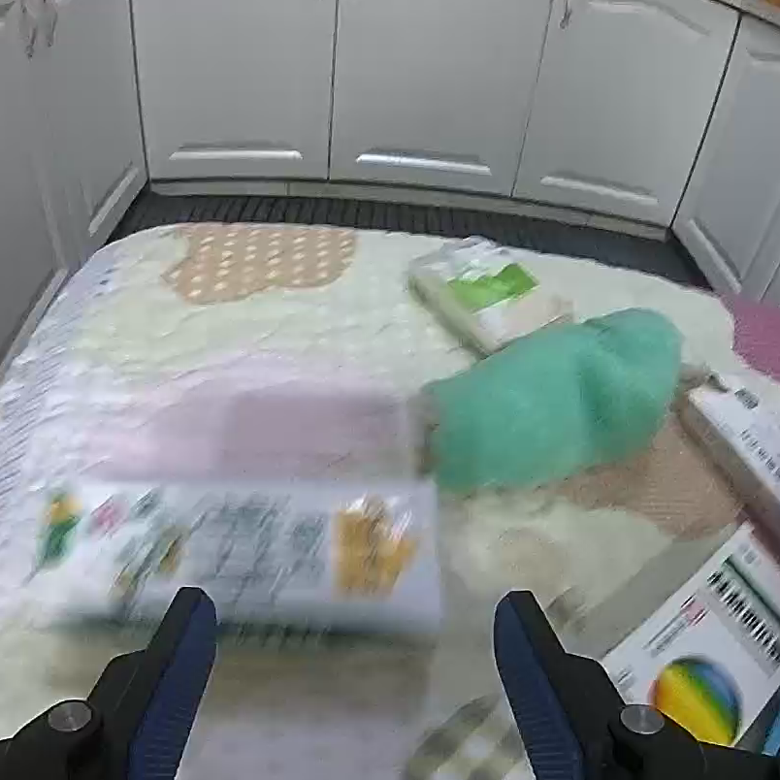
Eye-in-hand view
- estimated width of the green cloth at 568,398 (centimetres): 5.5
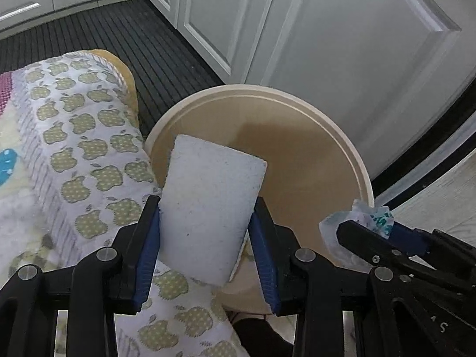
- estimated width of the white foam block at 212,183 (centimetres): 3.7
